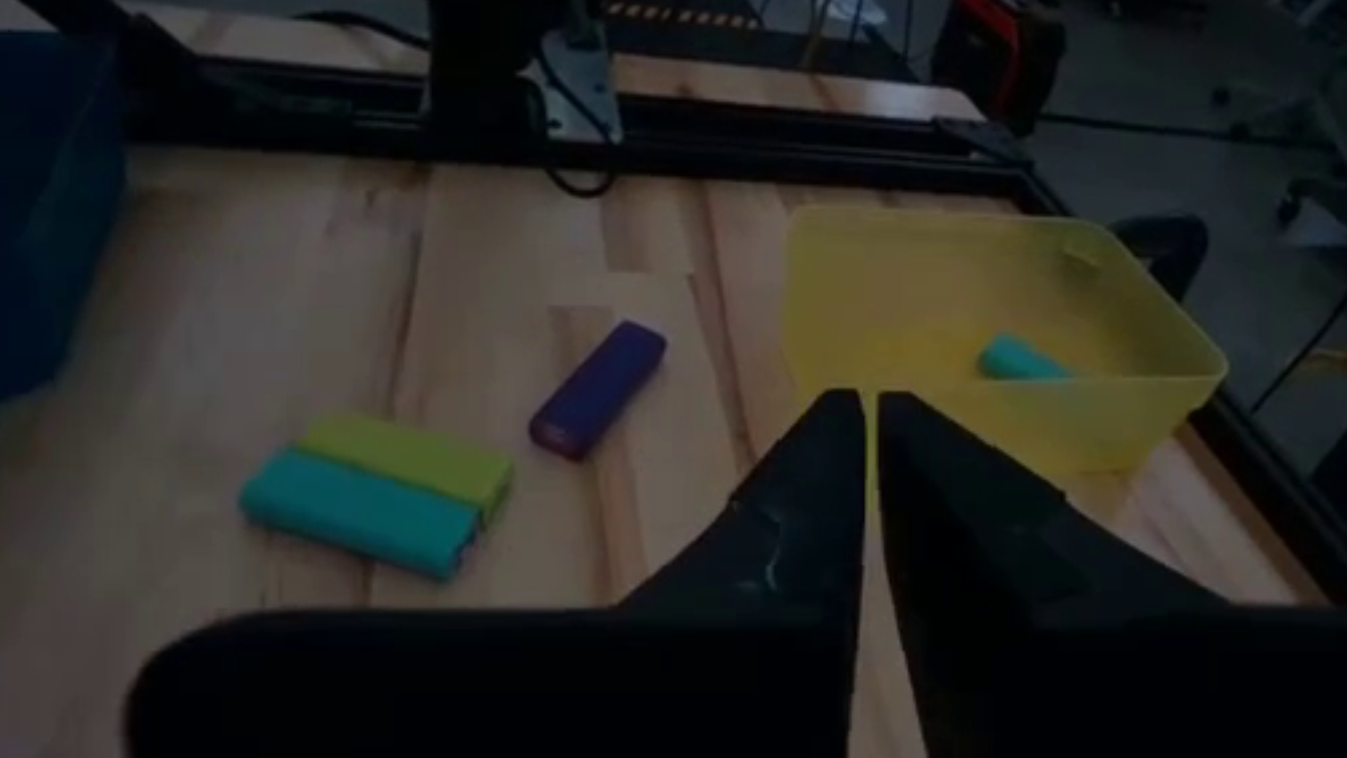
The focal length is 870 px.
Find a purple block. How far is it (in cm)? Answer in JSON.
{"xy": [579, 411], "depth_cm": 35.4}
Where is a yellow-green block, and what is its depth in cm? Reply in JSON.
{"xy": [419, 459], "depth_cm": 31.5}
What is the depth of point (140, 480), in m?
0.301
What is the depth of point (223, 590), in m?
0.276
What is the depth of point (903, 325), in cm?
46.3
